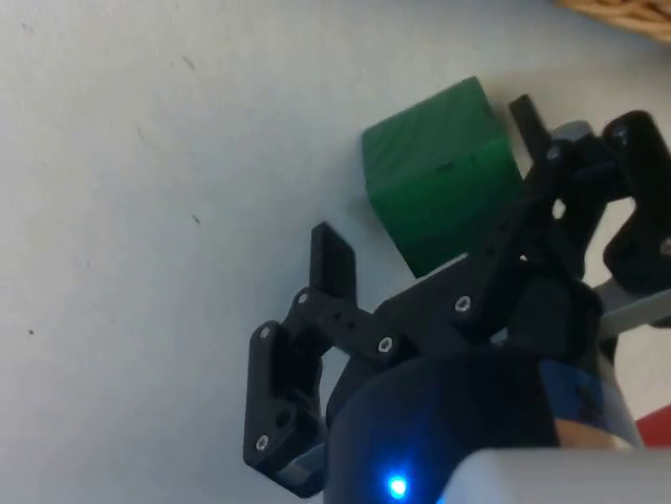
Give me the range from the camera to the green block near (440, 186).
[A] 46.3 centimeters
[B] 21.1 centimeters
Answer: B
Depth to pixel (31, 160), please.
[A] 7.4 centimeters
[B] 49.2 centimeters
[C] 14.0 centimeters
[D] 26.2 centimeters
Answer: D
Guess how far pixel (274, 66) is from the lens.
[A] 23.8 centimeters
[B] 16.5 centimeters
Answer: A
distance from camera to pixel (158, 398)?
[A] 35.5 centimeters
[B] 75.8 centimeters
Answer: A
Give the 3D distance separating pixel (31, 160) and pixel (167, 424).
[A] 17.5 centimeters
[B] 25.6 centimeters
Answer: A
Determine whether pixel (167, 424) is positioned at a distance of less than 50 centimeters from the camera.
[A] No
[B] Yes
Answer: B
